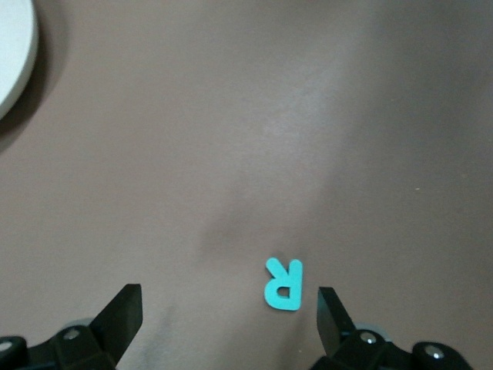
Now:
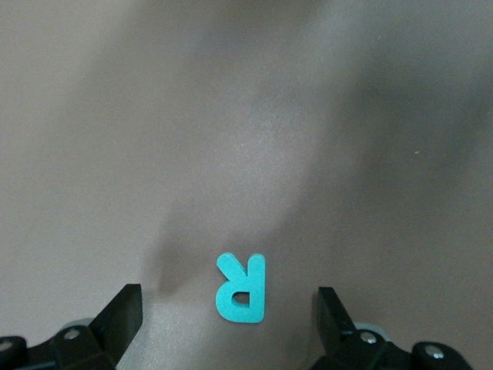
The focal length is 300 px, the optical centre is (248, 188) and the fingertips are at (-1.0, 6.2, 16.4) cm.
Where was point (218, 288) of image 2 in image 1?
[266, 284]
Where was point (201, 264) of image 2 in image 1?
[253, 264]
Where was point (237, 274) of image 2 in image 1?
[281, 274]
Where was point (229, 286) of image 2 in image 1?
[274, 282]
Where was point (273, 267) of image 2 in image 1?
[307, 270]
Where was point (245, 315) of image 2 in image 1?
[286, 304]
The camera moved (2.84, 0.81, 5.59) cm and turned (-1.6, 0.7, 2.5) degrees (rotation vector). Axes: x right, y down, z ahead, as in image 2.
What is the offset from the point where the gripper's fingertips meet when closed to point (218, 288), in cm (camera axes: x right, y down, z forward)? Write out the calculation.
Match in image 1: (266, 284)
Lens distortion: small
Corrected for the turn = (266, 284) rotated by (1.6, -0.7, -2.5) degrees = (266, 274)
Shift in x = 266 - 218 = 48 px
Pixels from centre = 266 - 248 = 18 px
Depth = (focal length · move right - pixels from centre · move ahead) / shift = (300 · 2.84 - 18 · 5.59) / 48 = (852 - 100.62) / 48 = 751.38 / 48 = 15.7 cm
Right of the camera = (x - centre x) · depth / focal length = (218 - 248) · 15.7 / 300 = -1.6 cm
Down from the camera = (y - centre y) · depth / focal length = (288 - 188) · 15.7 / 300 = 5.2 cm
From the fingertips = (right, down, depth) - fingertips = (-1.6, 5.2, 15.7) - (-1.0, 6.2, 16.4) = (-0.6, -1.0, -0.7) cm
Between the fingers? maybe
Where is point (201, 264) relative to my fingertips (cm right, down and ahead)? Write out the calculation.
Match in image 1: (253, 264)
Lens distortion: small
Corrected for the turn = (253, 264) rotated by (1.6, -0.7, -2.5) degrees = (252, 255)
Shift in x = 252 - 201 = 51 px
Pixels from centre = 252 - 248 = 4 px
Depth = (focal length · move right - pixels from centre · move ahead) / shift = (300 · 2.84 - 4 · 5.59) / 51 = (852 - 22.36) / 51 = 829.64 / 51 = 16.3 cm
Right of the camera = (x - centre x) · depth / focal length = (201 - 248) · 16.3 / 300 = -2.6 cm
Down from the camera = (y - centre y) · depth / focal length = (264 - 188) · 16.3 / 300 = 4.1 cm
From the fingertips = (right, down, depth) - fingertips = (-2.6, 4.1, 16.3) - (-1.0, 6.2, 16.4) = (-1.6, -2.1, -0.1) cm
Between the fingers? no
